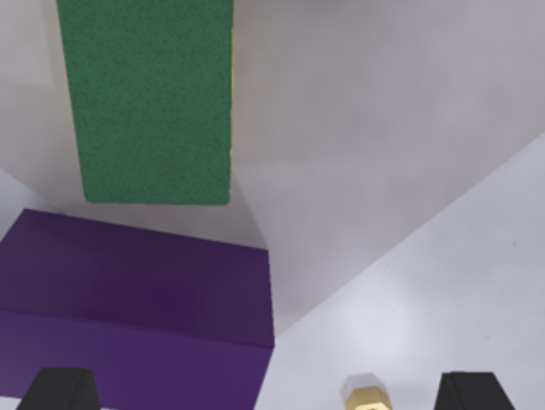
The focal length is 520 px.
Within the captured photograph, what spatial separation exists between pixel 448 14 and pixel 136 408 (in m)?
0.216

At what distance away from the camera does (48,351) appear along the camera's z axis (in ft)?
0.692

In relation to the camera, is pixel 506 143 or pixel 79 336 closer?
pixel 79 336

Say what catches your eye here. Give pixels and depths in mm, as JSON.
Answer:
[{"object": "block", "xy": [122, 316], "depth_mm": 210}, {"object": "nut", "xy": [365, 401], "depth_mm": 328}, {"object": "sponge", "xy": [149, 73], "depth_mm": 190}]

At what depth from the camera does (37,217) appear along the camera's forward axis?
0.828 ft

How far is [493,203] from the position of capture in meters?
0.272

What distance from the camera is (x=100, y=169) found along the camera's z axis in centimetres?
20.9

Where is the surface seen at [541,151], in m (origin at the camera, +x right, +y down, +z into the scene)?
(0.132, -0.026, 0.258)

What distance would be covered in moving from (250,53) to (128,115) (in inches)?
2.41

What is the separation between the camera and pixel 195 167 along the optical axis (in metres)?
0.210

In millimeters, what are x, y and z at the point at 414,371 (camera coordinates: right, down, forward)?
(90, 105, 333)

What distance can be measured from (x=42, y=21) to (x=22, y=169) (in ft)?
0.235

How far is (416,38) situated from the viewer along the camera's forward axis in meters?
0.225

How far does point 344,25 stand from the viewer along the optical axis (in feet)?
0.726

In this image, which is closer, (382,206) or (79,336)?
(79,336)

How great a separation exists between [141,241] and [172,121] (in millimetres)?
79

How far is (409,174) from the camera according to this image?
0.259 meters
